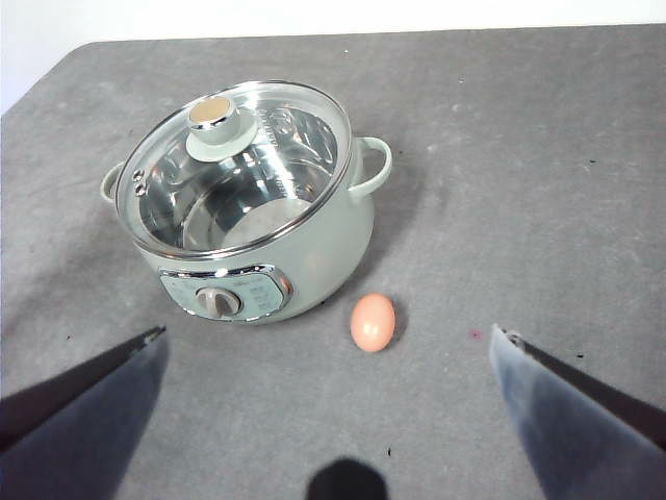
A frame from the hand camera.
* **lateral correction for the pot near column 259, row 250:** left
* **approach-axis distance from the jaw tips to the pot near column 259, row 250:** 9.8 in
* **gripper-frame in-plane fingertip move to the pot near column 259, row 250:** 2.7 in to the left and 2.8 in down
